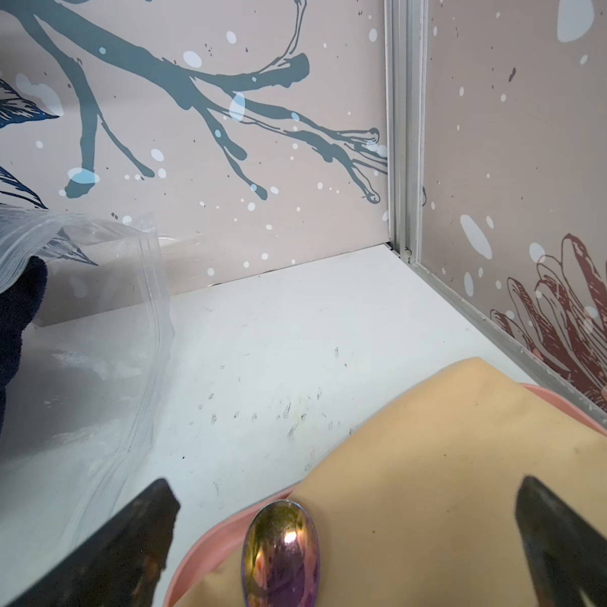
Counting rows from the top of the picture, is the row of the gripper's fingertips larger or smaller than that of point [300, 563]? Smaller
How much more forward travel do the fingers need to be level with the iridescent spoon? 3.8 centimetres
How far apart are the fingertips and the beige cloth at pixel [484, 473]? 14.4 centimetres
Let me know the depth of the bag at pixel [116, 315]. 41.4 centimetres
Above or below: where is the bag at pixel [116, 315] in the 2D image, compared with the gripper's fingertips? Above
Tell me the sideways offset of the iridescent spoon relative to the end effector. Left 3.1 centimetres
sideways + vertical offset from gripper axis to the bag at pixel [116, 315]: Left 27.6 centimetres and down 11.3 centimetres
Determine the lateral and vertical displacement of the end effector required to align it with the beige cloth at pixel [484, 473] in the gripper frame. Right 8.4 centimetres and down 8.9 centimetres
